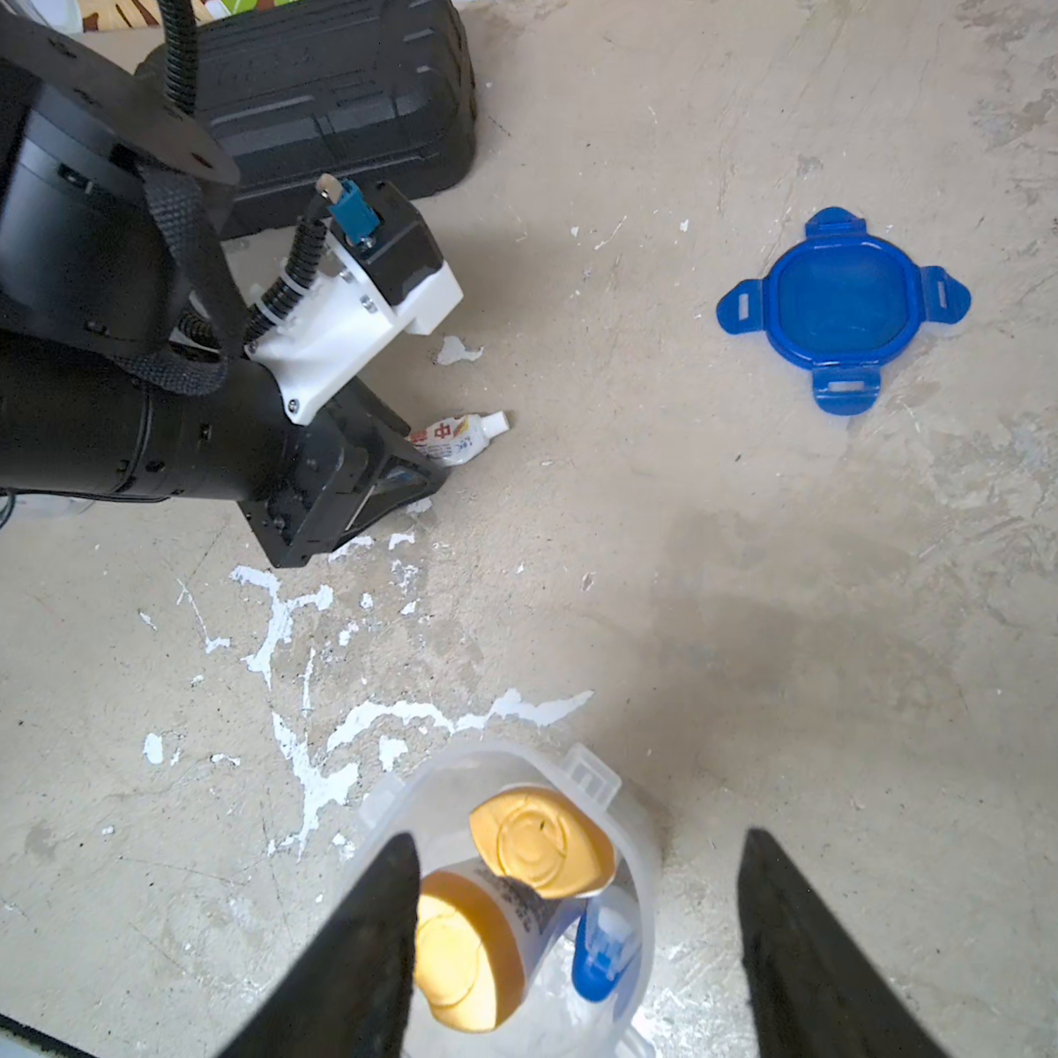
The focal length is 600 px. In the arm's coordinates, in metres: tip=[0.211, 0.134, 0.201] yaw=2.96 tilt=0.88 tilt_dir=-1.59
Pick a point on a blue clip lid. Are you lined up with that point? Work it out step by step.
Blue clip lid: at (844, 299)
Spot straight below the gripper: (657, 820)
Offset right in the image ≈ 0.117 m
Offset up in the image ≈ 0.250 m
Image right, in the arm's axes = (cos(yaw), sin(yaw)) = (cos(2.96), sin(2.96)) = (-0.984, 0.181)
Image up, in the arm's axes = (-sin(yaw), cos(yaw)) = (-0.181, -0.984)
Move = offset right * image right + offset up * image up = 0.117 * (-0.984, 0.181) + 0.250 * (-0.181, -0.984) = (-0.160, -0.225) m
New position = tip + move = (0.211, 0.134) + (-0.160, -0.225) = (0.051, -0.091) m
Distance to move = sqrt((-0.160)^2 + (-0.225)^2) = 0.276 m
Lined up (within 0.02 m)? 0.276 >= 0.02, so no
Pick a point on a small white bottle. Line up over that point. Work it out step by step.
Small white bottle: at (456, 438)
Spot straight below the gripper: (657, 820)
Offset right in the image ≈ -0.110 m
Offset up in the image ≈ 0.192 m
Image right, in the arm's axes = (cos(yaw), sin(yaw)) = (cos(2.96), sin(2.96)) = (-0.984, 0.181)
Image up, in the arm's axes = (-sin(yaw), cos(yaw)) = (-0.181, -0.984)
Move = offset right * image right + offset up * image up = -0.110 * (-0.984, 0.181) + 0.192 * (-0.181, -0.984) = (0.073, -0.209) m
New position = tip + move = (0.211, 0.134) + (0.073, -0.209) = (0.284, -0.075) m
Distance to move = sqrt(0.073^2 + (-0.209)^2) = 0.221 m
Lined up before the move (within 0.02 m)? 0.221 >= 0.02, so no
